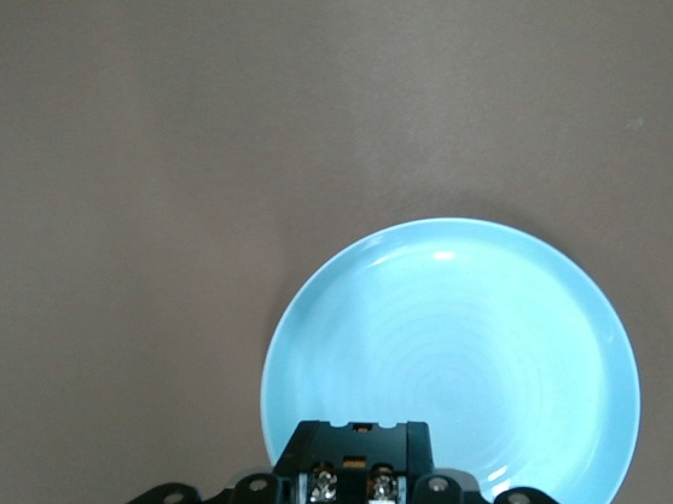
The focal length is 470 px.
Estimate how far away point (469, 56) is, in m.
0.24
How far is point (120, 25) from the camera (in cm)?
24.6
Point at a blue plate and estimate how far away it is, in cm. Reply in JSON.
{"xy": [457, 325], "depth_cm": 24.3}
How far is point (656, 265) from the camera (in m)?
0.24
